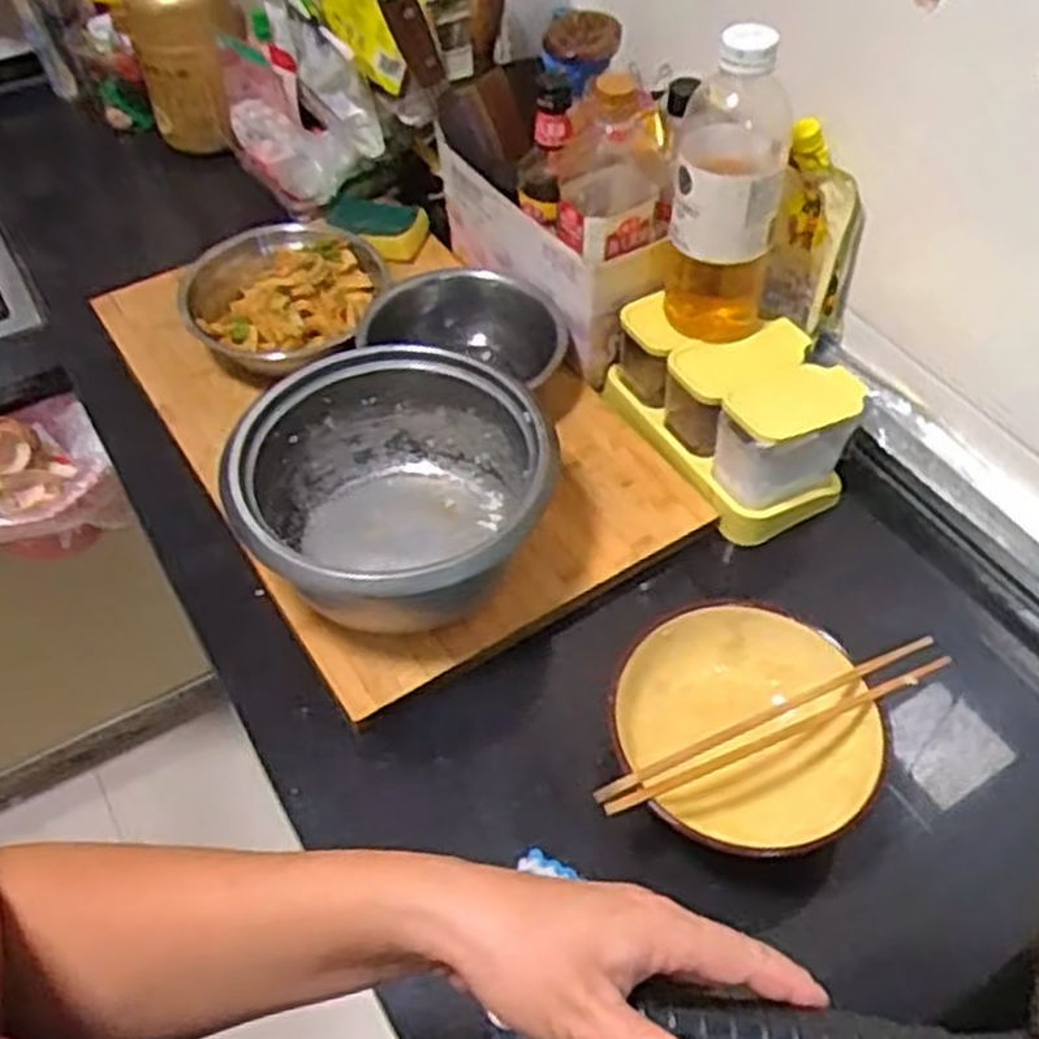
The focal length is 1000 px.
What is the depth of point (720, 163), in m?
0.74
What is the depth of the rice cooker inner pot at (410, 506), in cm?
75.8
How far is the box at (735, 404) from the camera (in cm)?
84.8
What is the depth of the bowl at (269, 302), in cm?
95.8
